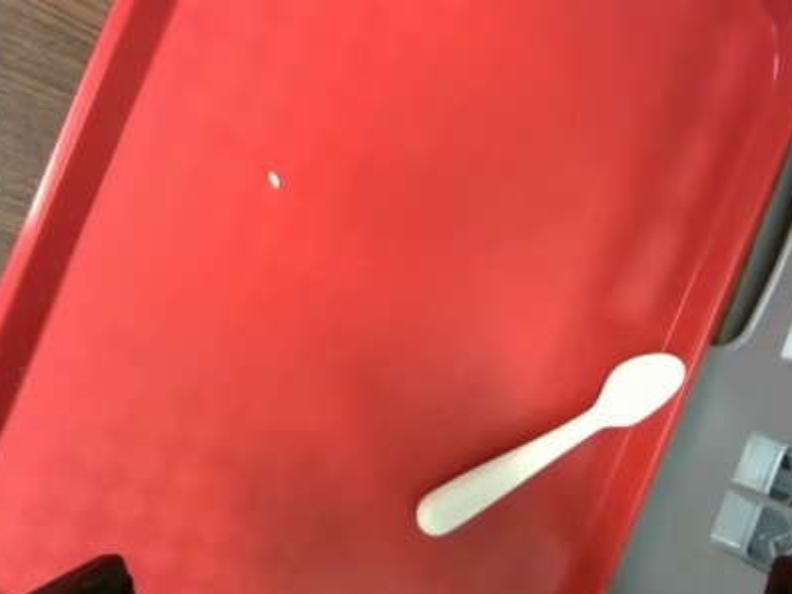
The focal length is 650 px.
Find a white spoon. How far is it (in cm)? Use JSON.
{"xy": [641, 385], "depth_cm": 33.0}
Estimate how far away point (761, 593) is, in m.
0.287
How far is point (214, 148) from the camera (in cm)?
23.6
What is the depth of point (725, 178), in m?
0.344
